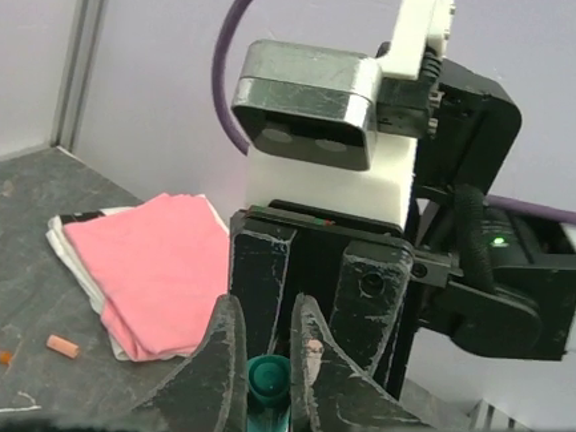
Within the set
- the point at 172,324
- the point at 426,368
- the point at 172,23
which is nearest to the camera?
the point at 172,324

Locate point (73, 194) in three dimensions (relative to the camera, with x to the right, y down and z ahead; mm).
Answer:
(-268, -26, 716)

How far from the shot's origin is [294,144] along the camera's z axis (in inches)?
7.07

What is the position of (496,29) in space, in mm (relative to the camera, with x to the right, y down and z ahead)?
(217, -193, 607)

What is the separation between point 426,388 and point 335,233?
0.586 metres

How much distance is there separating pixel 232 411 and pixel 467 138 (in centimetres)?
19.7

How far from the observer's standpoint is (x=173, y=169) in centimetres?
85.9

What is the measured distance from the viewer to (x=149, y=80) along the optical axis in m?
0.827

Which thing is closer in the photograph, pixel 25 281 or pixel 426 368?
pixel 25 281

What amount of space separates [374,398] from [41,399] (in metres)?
0.475

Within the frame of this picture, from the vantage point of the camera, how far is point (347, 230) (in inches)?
7.24

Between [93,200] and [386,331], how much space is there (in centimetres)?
61.4

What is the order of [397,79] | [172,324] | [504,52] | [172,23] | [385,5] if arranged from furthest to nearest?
[172,23] → [385,5] → [504,52] → [172,324] → [397,79]

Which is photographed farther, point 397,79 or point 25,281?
point 25,281

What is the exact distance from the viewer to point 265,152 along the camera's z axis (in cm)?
19.0

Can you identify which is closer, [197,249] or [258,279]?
[258,279]

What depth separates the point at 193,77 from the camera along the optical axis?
79.1 centimetres

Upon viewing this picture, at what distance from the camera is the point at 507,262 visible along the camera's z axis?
257 mm

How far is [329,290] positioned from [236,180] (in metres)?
0.639

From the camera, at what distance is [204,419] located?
0.241 feet

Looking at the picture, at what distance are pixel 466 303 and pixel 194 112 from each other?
62.2cm

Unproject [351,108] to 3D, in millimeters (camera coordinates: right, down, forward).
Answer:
(18, -30, 160)

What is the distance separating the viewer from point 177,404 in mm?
79
